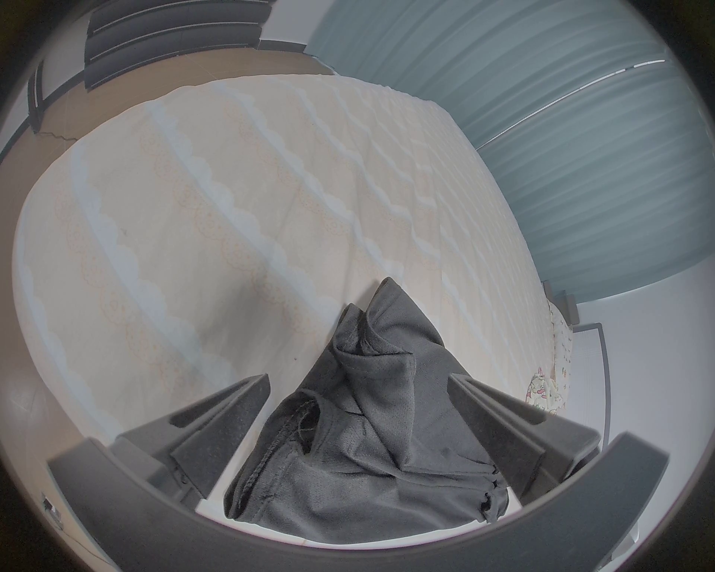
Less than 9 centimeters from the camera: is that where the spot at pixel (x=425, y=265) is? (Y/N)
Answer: N.
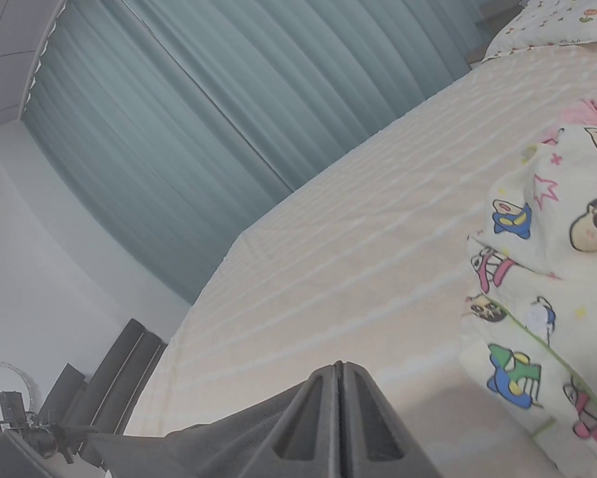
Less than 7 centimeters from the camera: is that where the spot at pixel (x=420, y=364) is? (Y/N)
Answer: N.
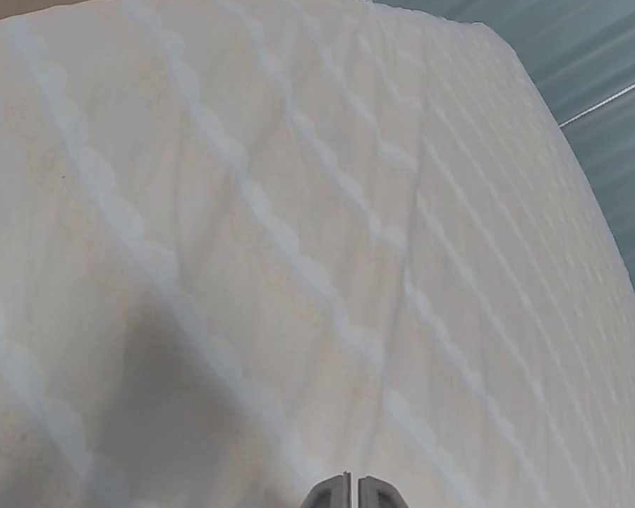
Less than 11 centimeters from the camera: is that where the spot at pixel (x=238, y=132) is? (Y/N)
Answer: N.
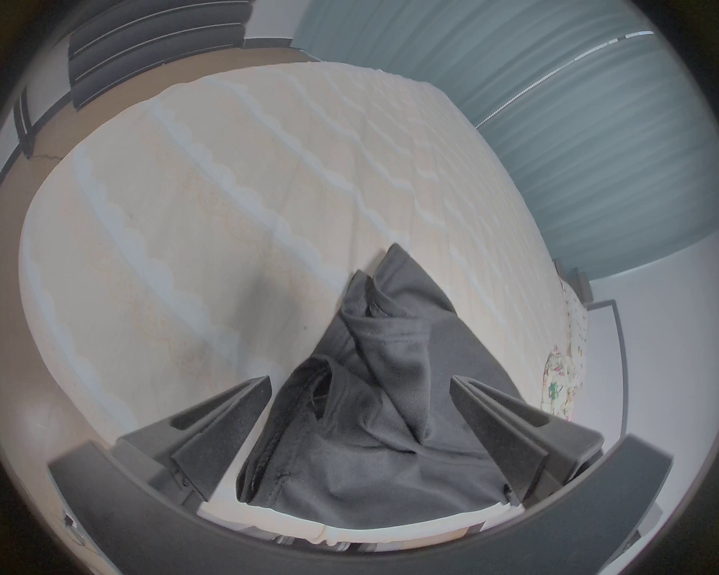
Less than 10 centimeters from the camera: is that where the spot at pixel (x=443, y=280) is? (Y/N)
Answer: N.
